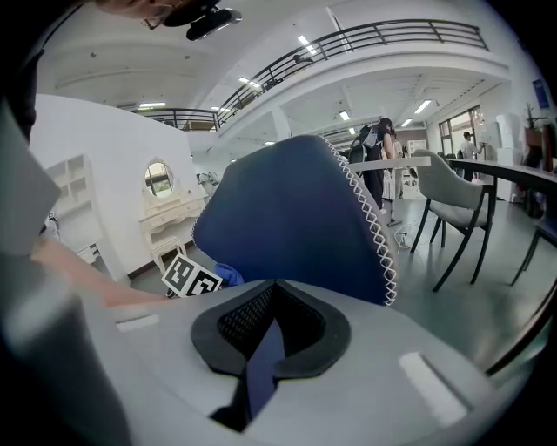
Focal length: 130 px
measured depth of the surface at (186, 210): 1.64 metres
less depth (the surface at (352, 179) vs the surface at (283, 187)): the surface at (352, 179)
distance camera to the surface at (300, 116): 3.58 metres
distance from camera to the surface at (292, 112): 3.29 metres
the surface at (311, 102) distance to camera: 2.77 metres
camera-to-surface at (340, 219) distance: 0.14 metres
